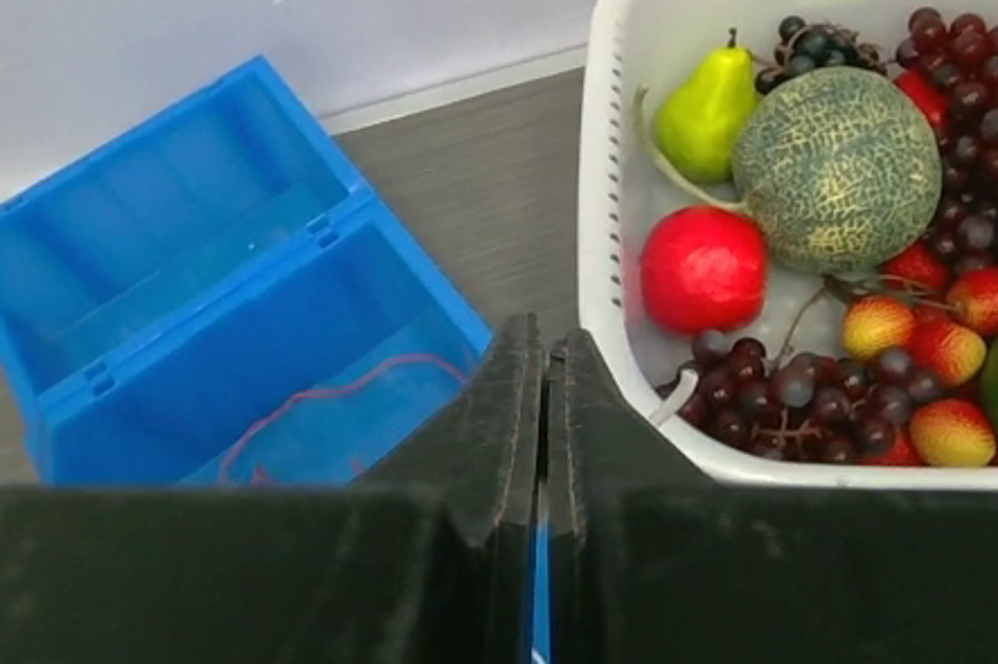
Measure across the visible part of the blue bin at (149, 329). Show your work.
Actual span ≈ 21.4 cm
Opposite edges: (27, 426), (390, 217)
Apparent span = √((390 - 27)² + (426 - 217)²) = 419 px
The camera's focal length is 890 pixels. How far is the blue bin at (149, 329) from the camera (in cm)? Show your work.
Depth = focal length × actual span / apparent span = 890 × 21.4 / 419 = 45.5 cm
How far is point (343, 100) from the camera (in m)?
0.696
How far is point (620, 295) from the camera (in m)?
0.405
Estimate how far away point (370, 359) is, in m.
0.558
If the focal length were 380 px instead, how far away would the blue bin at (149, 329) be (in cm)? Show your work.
Depth = focal length × actual span / apparent span = 380 × 21.4 / 419 = 19.4 cm
